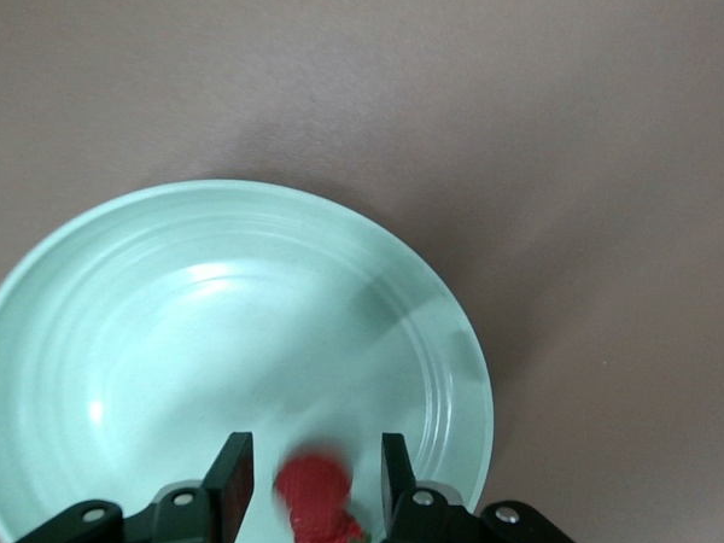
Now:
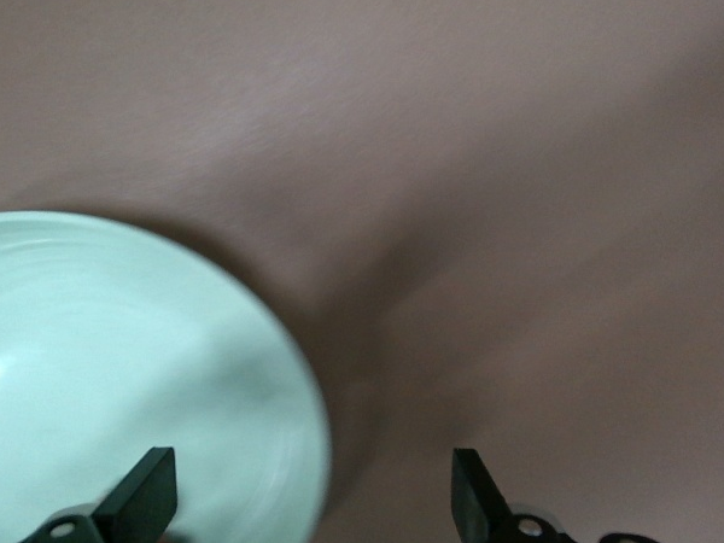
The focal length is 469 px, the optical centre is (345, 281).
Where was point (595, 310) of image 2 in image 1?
out of view
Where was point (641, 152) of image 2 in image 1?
out of view
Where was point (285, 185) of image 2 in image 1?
[404, 127]
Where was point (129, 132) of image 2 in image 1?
[243, 97]
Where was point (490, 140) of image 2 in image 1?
[610, 46]
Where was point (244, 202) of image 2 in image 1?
[364, 151]
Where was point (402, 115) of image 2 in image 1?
[515, 35]
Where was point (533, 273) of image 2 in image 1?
[672, 182]
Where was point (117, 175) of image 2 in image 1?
[235, 144]
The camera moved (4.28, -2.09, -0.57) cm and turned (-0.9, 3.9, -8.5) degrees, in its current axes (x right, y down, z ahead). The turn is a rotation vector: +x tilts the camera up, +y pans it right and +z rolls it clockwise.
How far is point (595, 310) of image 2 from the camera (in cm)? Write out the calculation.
In image 1: out of view, so can't triangulate
Depth by eye ≈ 20.9 cm
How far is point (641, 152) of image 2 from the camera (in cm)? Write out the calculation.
In image 1: out of view, so can't triangulate
Depth by eye ≈ 19.4 cm
